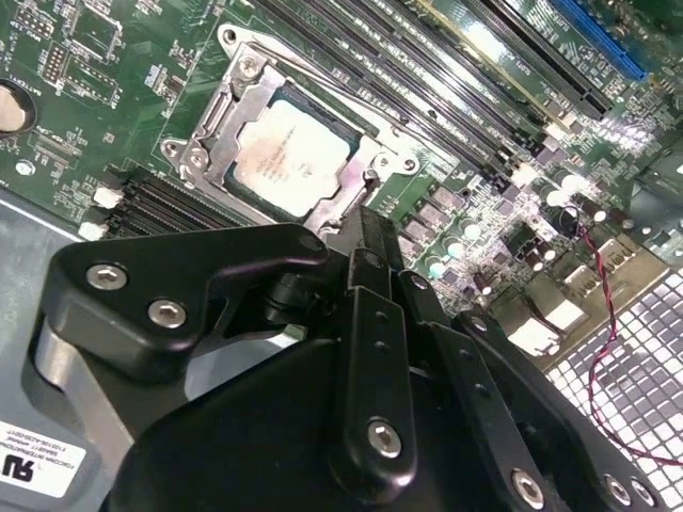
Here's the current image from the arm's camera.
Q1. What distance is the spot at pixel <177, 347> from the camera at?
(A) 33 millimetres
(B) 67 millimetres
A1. (B) 67 millimetres

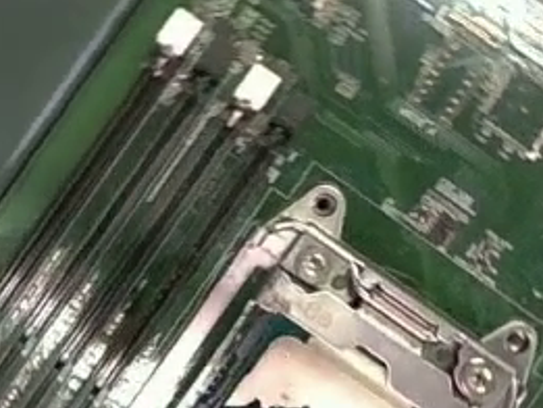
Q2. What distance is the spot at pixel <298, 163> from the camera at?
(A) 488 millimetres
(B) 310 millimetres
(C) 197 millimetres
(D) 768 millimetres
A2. (C) 197 millimetres

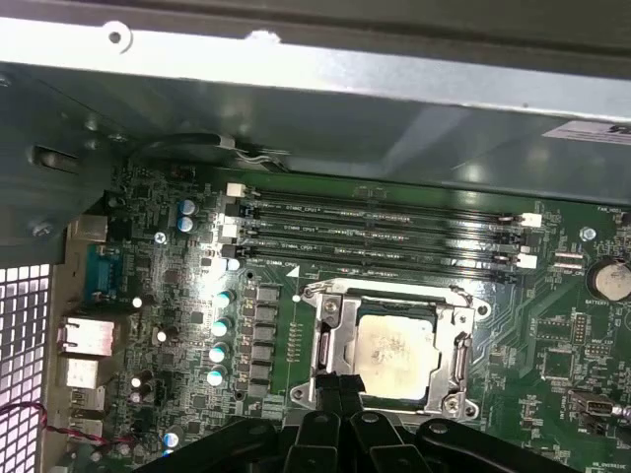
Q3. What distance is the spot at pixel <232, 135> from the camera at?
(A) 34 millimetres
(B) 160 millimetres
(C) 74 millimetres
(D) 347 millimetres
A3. (B) 160 millimetres

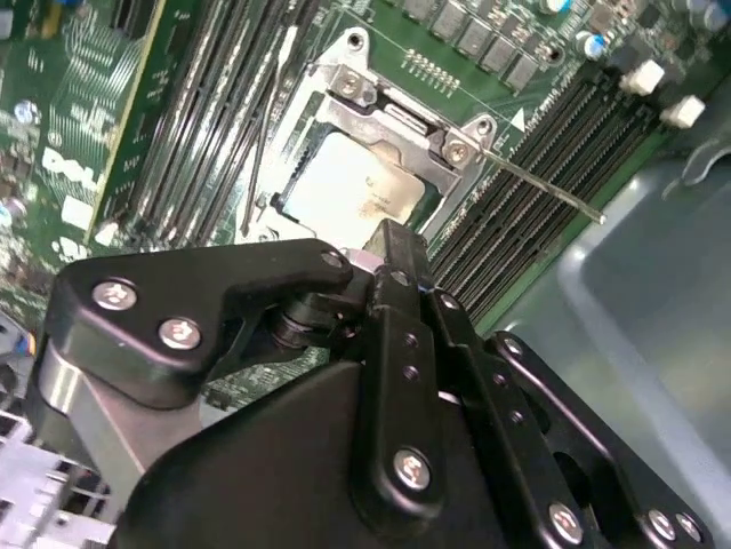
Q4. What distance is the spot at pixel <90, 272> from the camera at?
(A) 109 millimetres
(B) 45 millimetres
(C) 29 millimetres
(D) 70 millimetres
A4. (D) 70 millimetres

